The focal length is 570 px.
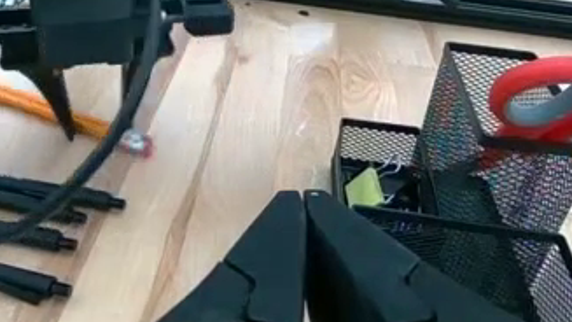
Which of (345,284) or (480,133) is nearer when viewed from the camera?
(345,284)

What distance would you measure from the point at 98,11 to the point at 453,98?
0.195m

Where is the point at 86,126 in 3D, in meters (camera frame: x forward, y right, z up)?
(0.385, -0.140, 0.024)

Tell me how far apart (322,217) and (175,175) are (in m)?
0.281

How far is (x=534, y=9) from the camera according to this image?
2.150 ft

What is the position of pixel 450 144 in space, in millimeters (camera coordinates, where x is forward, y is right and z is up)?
(308, 87, 10)

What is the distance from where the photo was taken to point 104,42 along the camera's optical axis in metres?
0.293

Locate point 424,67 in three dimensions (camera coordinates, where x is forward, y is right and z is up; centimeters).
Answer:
(53.1, 12.8, 8.8)

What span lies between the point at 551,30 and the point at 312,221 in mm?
630

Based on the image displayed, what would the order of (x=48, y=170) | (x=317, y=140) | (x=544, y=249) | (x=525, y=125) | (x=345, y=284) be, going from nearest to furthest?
(x=345, y=284) < (x=525, y=125) < (x=544, y=249) < (x=48, y=170) < (x=317, y=140)

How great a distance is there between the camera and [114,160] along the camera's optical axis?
0.365 m

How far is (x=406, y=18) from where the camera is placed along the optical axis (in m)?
0.625

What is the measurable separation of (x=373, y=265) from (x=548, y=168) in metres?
0.222

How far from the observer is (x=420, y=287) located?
0.068 m

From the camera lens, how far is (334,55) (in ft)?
1.732

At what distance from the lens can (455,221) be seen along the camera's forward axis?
281mm

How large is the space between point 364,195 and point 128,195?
14.1 centimetres

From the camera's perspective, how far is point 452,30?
2.010 feet

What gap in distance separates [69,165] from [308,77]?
0.221m

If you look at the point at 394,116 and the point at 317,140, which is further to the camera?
the point at 394,116

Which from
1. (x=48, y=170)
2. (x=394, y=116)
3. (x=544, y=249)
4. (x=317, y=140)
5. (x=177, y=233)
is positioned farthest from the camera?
(x=394, y=116)

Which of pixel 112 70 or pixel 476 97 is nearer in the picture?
pixel 476 97

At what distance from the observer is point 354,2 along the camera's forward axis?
0.618m
